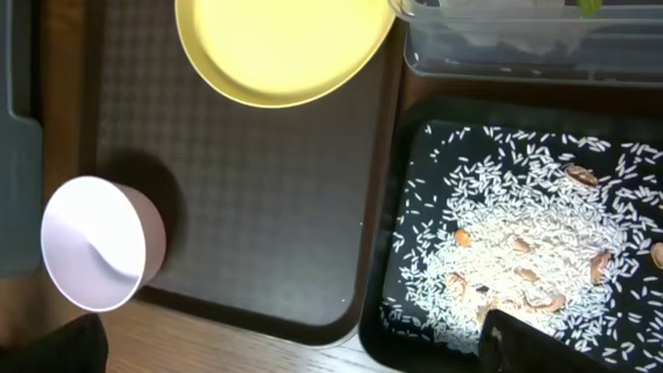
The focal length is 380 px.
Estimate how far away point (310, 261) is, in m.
0.313
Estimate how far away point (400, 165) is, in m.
0.284
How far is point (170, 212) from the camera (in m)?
0.356
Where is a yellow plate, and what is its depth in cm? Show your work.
Position in the image: (277, 49)
Endpoints: (186, 52), (374, 52)
Span in the image = 374 − 186 = 188 px
Physical span ≈ 15.4 cm
Depth = focal length × physical span ÷ span in the image = 380 × 15.4 ÷ 188 = 31.1 cm
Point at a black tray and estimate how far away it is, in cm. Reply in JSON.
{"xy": [256, 177], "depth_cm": 32.4}
